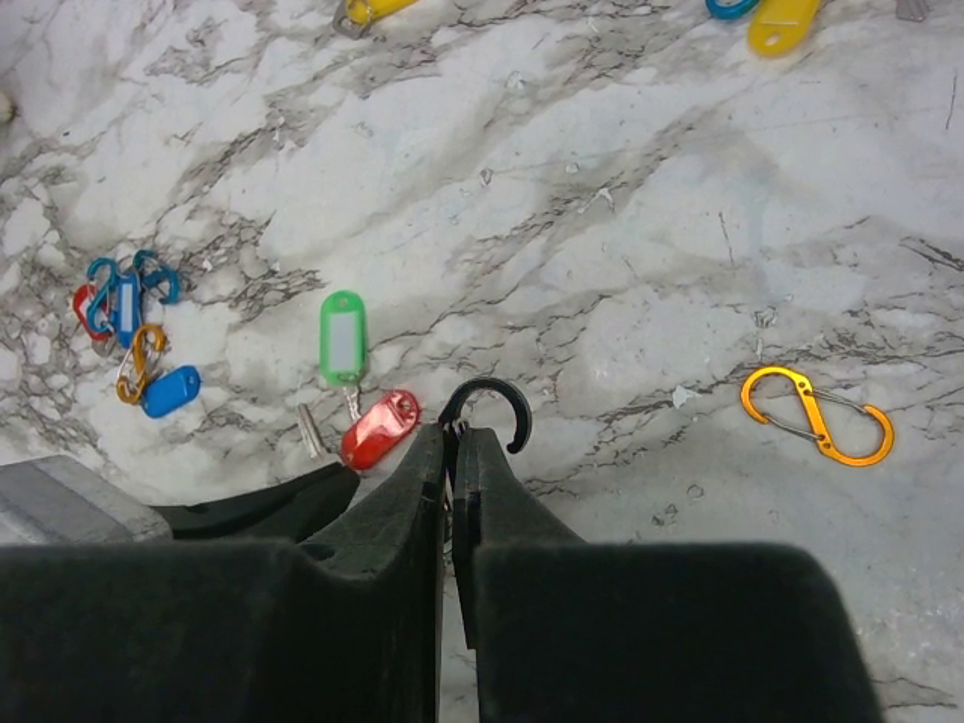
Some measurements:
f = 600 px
[request] Please state where the orange clip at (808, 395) is relative to the camera as three numbers (x, y, z) in cm, using axes x right, y down, z forward.
[reply] (11.7, 1.1, 21.2)
